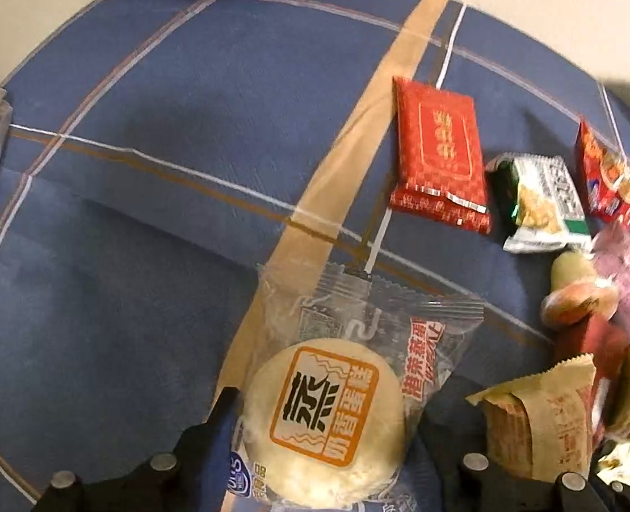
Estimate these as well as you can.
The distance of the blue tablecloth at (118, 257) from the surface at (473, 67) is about 30.1 centimetres.
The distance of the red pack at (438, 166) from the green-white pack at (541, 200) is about 6.4 centimetres.
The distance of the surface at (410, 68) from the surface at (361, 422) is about 25.1 centimetres.
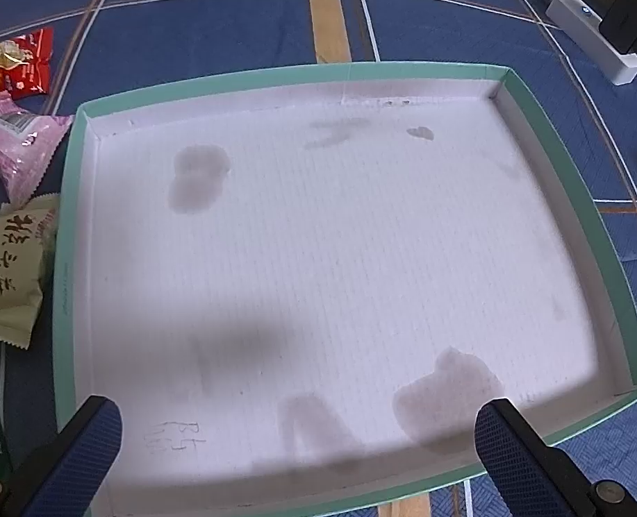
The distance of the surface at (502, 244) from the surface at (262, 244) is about 13.5 centimetres.
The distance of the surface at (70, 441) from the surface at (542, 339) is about 22.2 centimetres.
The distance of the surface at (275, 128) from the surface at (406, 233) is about 10.0 centimetres.
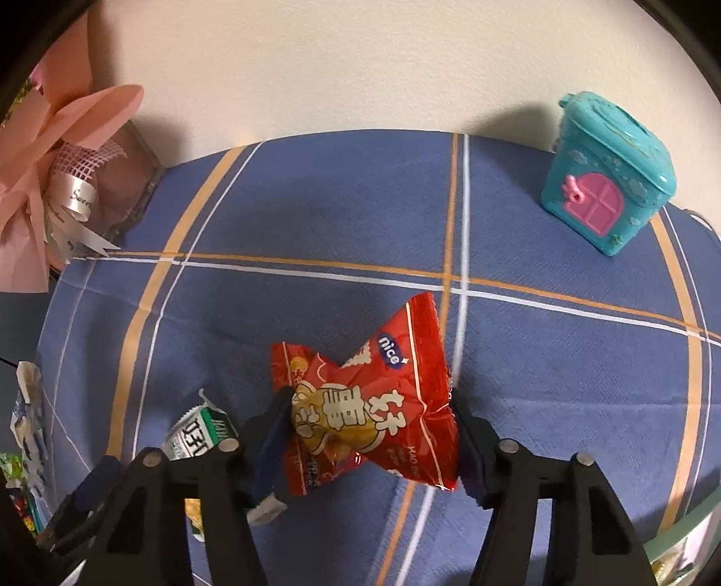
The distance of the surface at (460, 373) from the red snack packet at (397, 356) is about 5.1 centimetres.
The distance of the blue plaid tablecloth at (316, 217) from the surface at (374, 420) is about 13.8 centimetres.
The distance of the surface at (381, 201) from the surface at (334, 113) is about 11.9 centimetres.
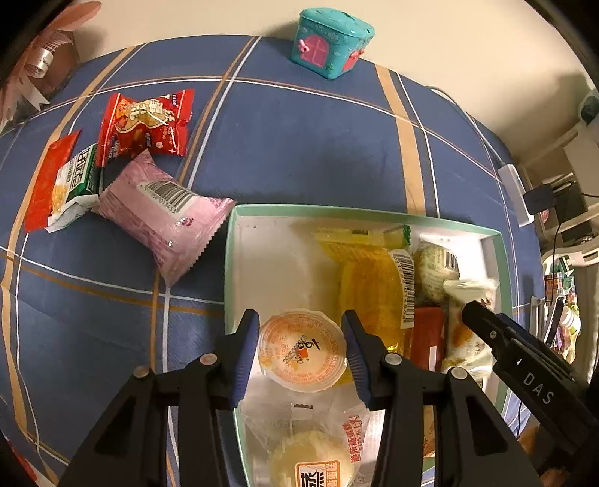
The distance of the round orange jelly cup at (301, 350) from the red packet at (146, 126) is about 19.2 centimetres.
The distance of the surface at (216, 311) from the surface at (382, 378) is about 11.1 centimetres.
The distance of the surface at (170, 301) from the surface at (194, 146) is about 12.6 centimetres.
